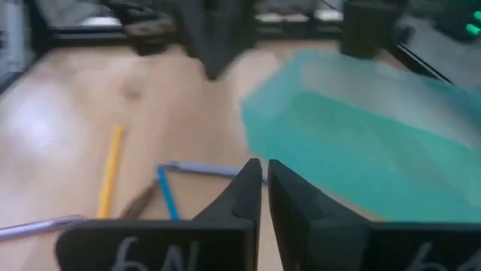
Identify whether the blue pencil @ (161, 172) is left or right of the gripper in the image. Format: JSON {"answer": "left"}
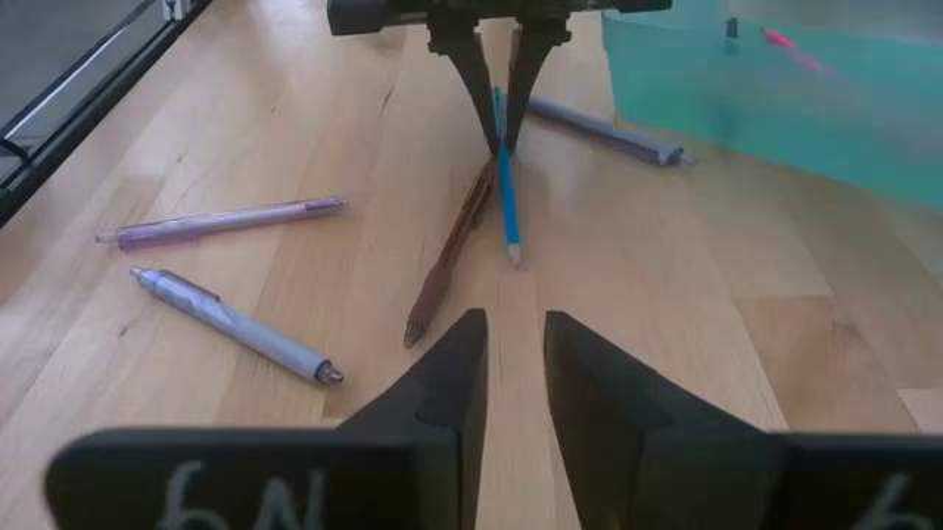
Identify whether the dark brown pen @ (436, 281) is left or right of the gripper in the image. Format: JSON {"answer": "left"}
